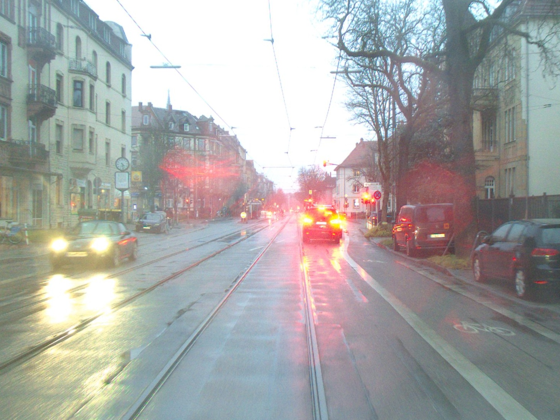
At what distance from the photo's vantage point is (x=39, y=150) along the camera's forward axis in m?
39.4

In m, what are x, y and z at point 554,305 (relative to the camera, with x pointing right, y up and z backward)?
(4.66, -1.55, -10.28)

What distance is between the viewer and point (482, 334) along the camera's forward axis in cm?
799

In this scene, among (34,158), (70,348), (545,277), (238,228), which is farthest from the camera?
(238,228)

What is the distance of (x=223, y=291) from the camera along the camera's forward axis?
11.9 meters

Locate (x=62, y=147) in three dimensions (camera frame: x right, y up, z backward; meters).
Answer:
(-15.68, 4.31, -45.61)

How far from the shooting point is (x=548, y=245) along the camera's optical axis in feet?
36.7

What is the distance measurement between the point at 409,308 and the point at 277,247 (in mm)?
16222

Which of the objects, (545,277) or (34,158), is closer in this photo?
(545,277)

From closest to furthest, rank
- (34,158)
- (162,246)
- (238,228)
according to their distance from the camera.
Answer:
(162,246) < (34,158) < (238,228)

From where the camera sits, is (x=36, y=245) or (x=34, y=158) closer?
(x=36, y=245)

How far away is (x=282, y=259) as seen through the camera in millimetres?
19523

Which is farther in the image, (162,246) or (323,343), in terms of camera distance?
(162,246)

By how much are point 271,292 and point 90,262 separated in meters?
7.07

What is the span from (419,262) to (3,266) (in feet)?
42.2

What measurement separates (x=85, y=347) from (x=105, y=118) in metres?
50.9

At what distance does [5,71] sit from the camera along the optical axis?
37.2 m

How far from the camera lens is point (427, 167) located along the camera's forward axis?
4426cm

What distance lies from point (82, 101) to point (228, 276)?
3647cm

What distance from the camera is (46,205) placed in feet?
140

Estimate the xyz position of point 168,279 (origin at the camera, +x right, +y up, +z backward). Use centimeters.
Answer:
(-252, -151, -1416)

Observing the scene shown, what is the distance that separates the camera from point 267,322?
8.62 m

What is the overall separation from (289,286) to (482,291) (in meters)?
3.97
